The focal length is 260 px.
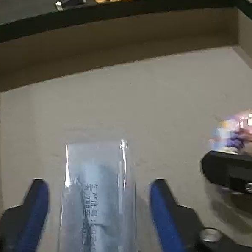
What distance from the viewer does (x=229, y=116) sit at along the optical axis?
20.5 cm

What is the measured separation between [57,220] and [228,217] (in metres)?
0.11

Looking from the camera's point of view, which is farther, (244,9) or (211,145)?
(244,9)

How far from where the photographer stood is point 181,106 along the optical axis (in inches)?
8.27

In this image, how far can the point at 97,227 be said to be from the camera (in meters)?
0.10

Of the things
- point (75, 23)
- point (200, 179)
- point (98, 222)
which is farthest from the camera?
point (75, 23)

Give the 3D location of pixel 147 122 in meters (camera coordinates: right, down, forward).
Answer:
(0.016, -0.003, 0.200)

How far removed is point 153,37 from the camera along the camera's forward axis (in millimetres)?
241

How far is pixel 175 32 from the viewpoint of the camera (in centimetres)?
24.6

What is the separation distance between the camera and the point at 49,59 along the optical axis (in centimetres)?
22.1

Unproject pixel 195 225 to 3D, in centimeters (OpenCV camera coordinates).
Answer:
(2.5, 3.5, 8.5)

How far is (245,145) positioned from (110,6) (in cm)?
16.0

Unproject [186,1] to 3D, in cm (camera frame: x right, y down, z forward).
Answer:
(6.2, -12.1, 23.1)

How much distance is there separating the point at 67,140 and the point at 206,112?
114 mm

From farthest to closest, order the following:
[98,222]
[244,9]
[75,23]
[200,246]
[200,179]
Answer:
1. [244,9]
2. [75,23]
3. [200,179]
4. [98,222]
5. [200,246]

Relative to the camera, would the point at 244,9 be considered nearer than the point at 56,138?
No

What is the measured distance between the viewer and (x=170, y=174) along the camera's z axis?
0.17m

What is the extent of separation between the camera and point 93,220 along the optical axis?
0.10 m

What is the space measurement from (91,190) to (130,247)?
0.096 feet

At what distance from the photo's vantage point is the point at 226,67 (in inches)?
9.52

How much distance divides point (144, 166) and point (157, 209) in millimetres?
74

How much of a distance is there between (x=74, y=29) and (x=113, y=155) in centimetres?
14.0
